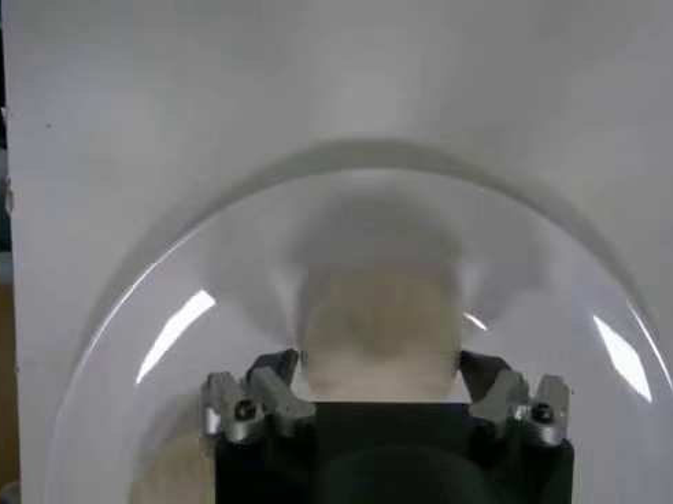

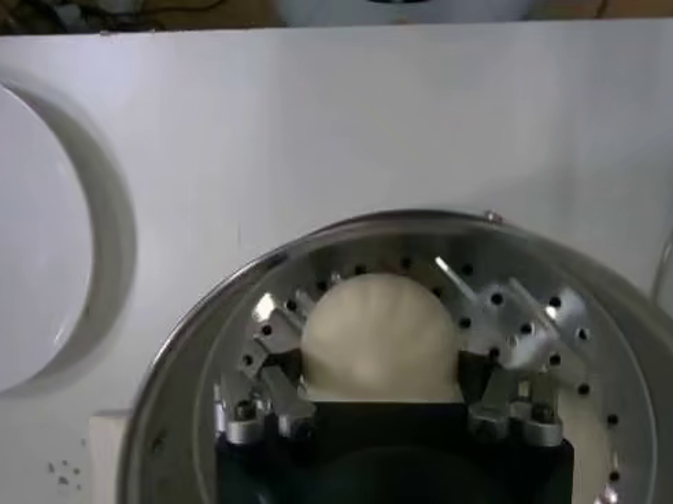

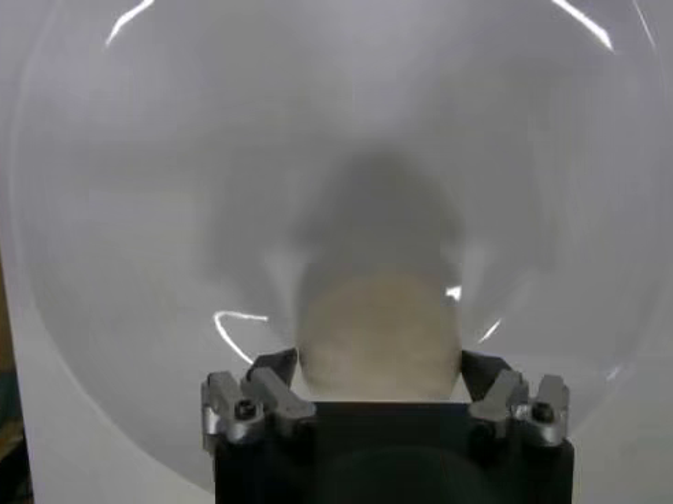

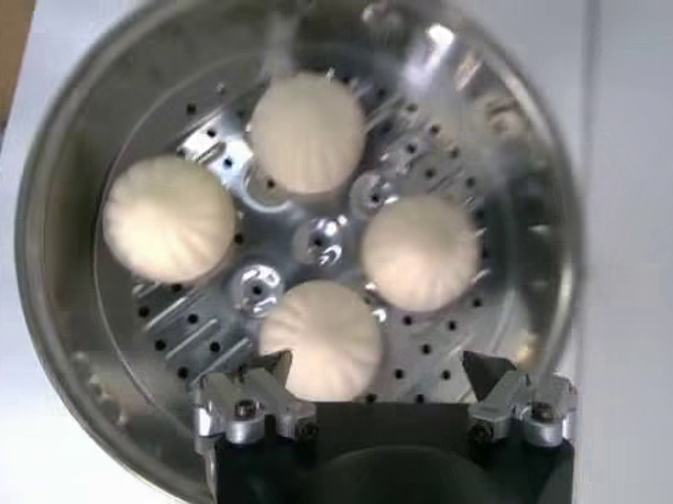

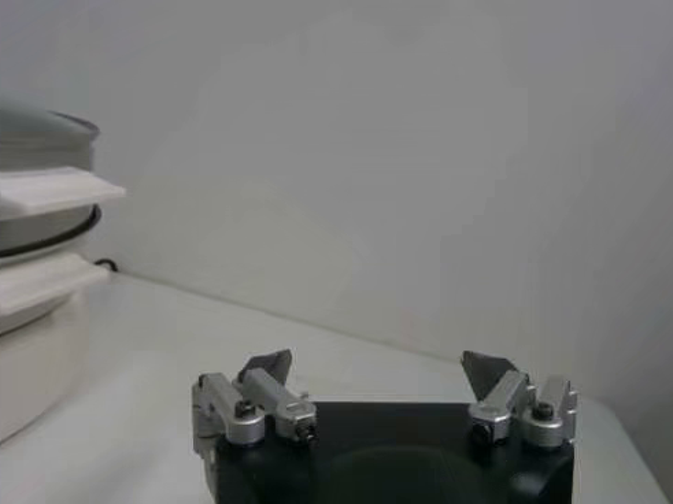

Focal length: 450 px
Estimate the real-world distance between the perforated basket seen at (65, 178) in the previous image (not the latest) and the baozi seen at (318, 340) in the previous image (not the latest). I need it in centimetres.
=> 16.2 cm.
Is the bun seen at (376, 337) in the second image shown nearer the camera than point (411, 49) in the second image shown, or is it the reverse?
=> The bun seen at (376, 337) in the second image shown.
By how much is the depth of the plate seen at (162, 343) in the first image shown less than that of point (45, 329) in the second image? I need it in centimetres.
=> 22.8 cm.
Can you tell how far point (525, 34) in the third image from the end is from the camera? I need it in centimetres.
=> 22.1 cm.
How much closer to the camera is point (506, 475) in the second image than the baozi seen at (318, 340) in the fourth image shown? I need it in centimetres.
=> 12.4 cm.
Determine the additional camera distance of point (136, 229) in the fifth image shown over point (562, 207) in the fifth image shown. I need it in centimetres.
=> 14.3 cm.
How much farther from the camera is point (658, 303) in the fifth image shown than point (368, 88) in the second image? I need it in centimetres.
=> 8.4 cm.
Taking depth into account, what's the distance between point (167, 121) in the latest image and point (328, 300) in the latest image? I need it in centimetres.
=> 30.7 cm.
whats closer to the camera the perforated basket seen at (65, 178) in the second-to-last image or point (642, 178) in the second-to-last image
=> The perforated basket seen at (65, 178) in the second-to-last image.
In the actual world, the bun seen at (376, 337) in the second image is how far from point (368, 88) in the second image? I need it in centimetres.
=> 26.0 cm.
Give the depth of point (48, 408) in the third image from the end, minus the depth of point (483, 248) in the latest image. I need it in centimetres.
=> -26.6 cm.
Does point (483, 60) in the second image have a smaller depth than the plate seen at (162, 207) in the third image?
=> No.
